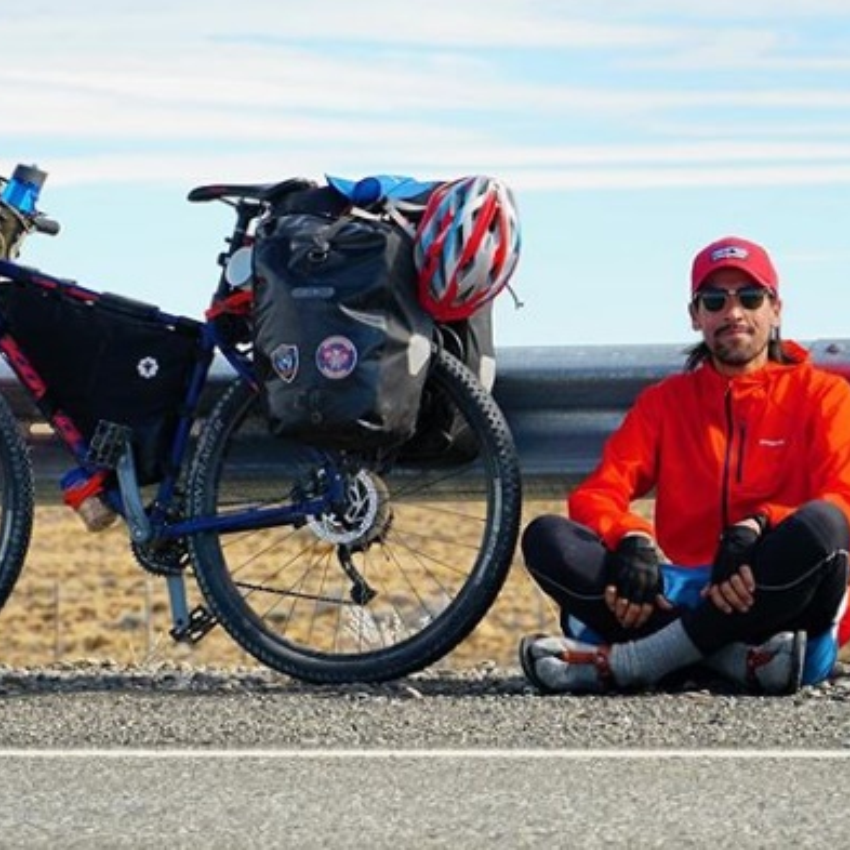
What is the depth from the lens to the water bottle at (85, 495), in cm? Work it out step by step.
Opposite edges: (79, 466), (97, 532)
Actual span parallel to the image plane ≈ 21.5 cm
Apparent span = √((97 − 79)² + (532 − 466)²) = 68 px
Focal length ≈ 2840 px
Distance from the camera = focal length × actual span ÷ apparent span = 2840 × 21.5 ÷ 68 = 897.9 cm
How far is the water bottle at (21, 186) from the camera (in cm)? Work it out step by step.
Opposite edges: (34, 165), (16, 210)
Actual span parallel to the image plane ≈ 15.7 cm
Apparent span = √((34 − 16)² + (210 − 165)²) = 48 px
Distance from the camera = focal length × actual span ÷ apparent span = 2840 × 15.7 ÷ 48 = 928.9 cm
